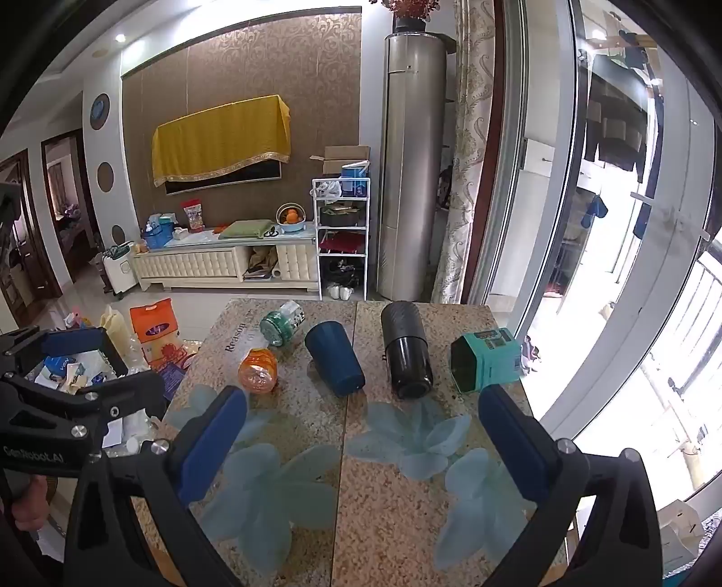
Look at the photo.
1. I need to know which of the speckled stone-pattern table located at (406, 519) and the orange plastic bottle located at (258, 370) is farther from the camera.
the orange plastic bottle
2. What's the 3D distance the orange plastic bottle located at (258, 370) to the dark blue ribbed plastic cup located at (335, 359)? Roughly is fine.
122mm
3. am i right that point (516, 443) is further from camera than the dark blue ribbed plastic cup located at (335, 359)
no
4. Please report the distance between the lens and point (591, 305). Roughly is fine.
1785mm
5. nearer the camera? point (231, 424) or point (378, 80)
point (231, 424)
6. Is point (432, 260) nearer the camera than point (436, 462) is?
no
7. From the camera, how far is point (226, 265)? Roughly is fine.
1833mm
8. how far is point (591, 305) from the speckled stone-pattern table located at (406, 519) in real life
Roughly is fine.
2447mm
